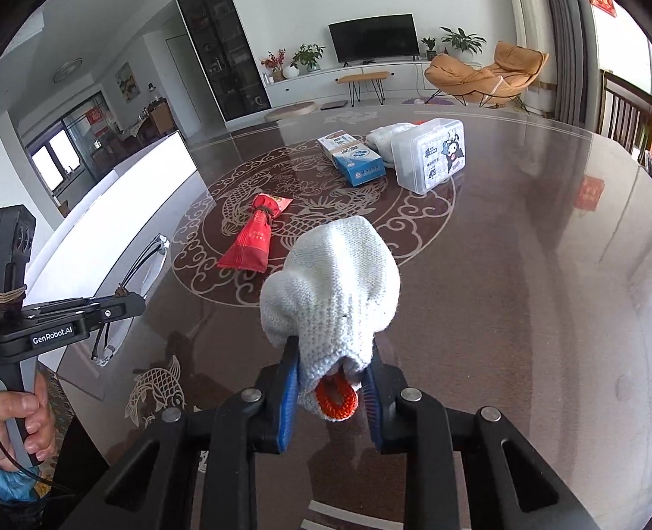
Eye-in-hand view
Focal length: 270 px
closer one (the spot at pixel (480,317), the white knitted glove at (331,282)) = the white knitted glove at (331,282)
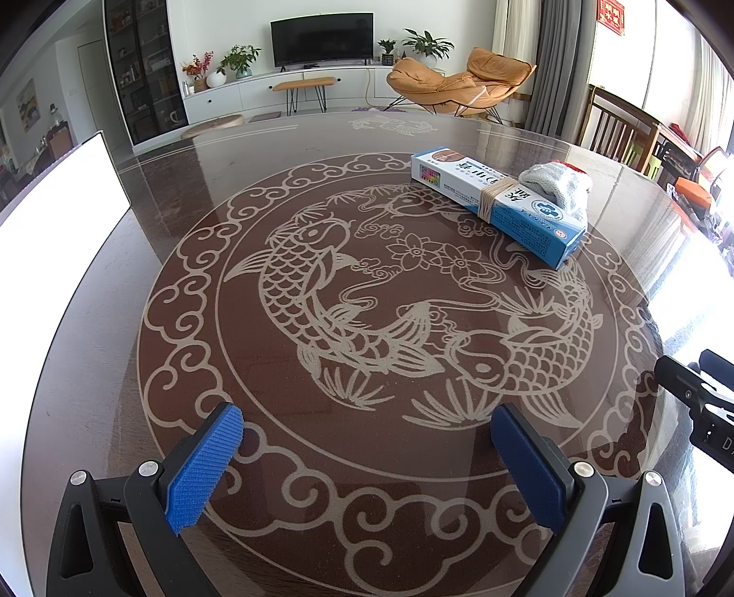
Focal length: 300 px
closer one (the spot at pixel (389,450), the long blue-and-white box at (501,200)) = the spot at pixel (389,450)
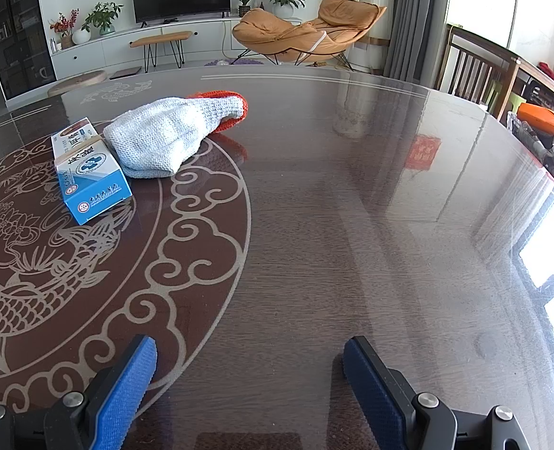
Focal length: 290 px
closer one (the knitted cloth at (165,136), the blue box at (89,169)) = the blue box
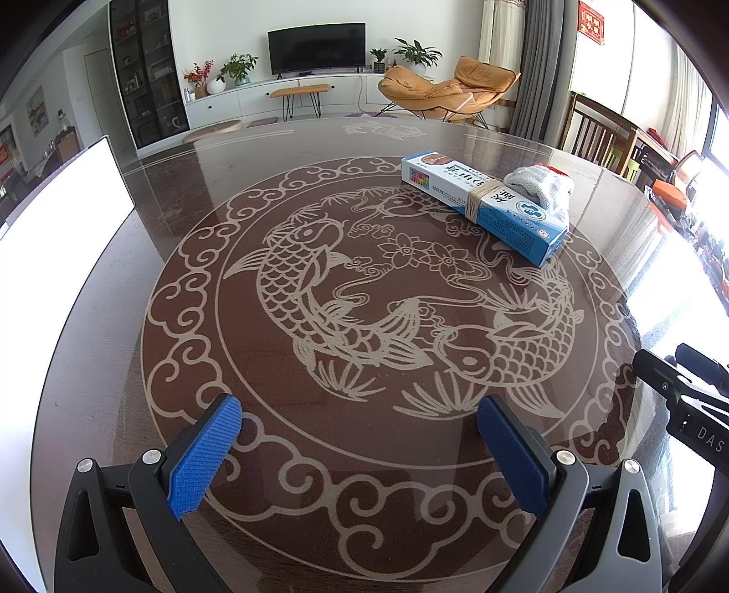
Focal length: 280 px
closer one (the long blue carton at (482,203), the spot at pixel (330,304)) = the spot at pixel (330,304)
